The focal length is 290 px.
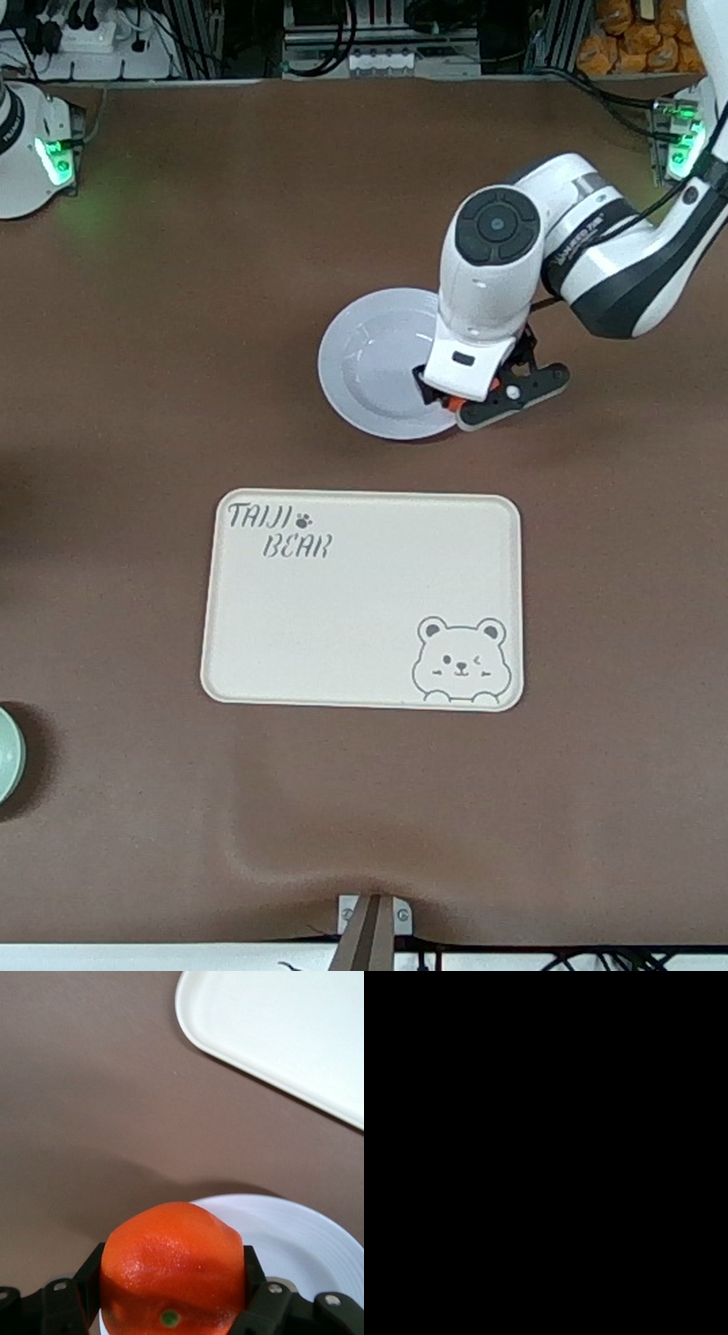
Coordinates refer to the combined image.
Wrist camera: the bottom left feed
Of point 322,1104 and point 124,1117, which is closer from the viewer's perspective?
point 322,1104

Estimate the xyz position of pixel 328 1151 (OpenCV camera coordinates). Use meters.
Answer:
(0.112, -0.001, 0.220)

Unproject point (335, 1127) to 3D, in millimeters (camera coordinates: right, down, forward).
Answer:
(115, -19, 215)

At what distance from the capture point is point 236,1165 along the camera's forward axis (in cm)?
22.9

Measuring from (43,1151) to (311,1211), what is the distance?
0.211 m

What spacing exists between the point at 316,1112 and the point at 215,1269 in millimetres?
149

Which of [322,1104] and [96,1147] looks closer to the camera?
[322,1104]

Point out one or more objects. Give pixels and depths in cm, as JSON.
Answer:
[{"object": "orange", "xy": [171, 1267], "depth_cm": 12.1}]

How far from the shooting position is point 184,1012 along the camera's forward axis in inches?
7.98

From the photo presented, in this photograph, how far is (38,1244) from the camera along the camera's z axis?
0.260 metres

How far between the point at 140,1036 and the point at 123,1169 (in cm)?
10.2

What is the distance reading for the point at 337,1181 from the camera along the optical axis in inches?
8.81

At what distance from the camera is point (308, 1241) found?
0.212m

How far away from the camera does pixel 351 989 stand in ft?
0.636

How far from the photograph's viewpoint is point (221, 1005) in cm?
20.4

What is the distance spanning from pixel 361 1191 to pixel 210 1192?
118mm

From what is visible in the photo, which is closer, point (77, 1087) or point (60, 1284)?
point (60, 1284)

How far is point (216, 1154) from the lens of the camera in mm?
229
